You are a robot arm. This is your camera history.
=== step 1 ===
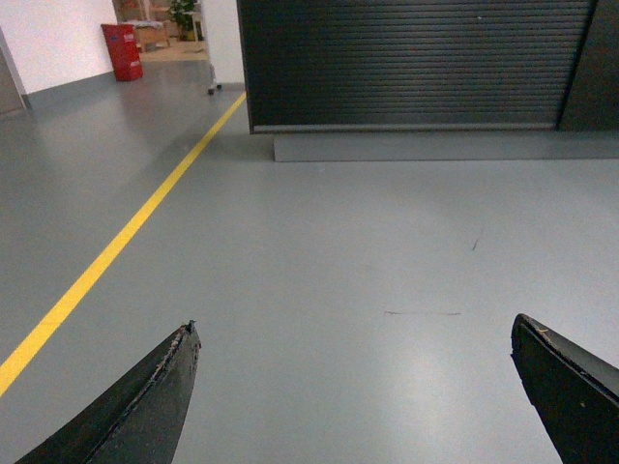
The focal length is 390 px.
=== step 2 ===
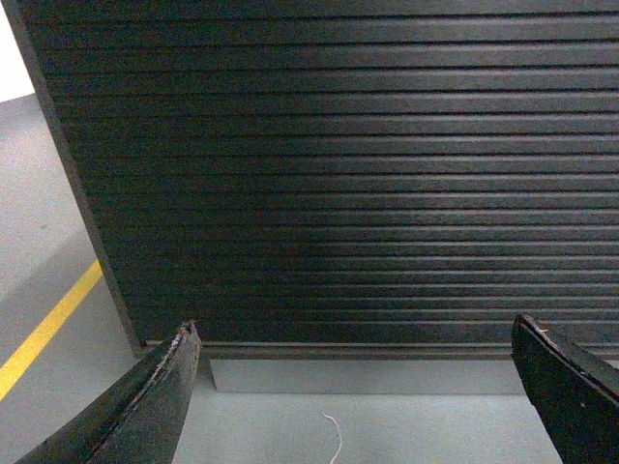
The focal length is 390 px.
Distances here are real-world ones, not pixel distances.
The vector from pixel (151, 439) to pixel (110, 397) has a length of 1.2 centimetres.
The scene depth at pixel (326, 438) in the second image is 64.4 centimetres.
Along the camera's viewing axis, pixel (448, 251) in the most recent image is 49.6 centimetres out.
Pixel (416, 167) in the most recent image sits 43.5 centimetres from the camera.
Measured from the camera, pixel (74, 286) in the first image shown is 104.6 centimetres away.
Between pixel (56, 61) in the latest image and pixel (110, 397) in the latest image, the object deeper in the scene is pixel (56, 61) in the latest image.
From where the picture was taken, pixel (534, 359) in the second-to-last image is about 8.9 centimetres away.
